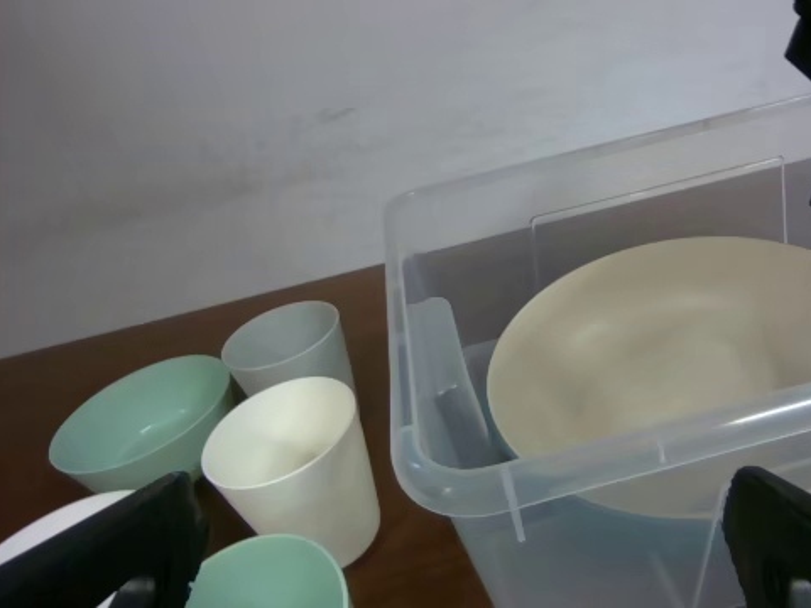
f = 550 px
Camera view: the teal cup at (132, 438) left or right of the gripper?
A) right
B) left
B
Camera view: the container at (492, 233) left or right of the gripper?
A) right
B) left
A
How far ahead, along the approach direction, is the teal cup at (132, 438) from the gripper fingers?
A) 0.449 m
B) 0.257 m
B
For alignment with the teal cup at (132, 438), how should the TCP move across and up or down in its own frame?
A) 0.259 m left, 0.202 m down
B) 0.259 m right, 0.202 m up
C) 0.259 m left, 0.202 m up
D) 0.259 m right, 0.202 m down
A
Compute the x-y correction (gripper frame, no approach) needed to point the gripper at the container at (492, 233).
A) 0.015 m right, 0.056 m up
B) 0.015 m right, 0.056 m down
B
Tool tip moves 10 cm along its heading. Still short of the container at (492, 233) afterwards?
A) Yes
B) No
A
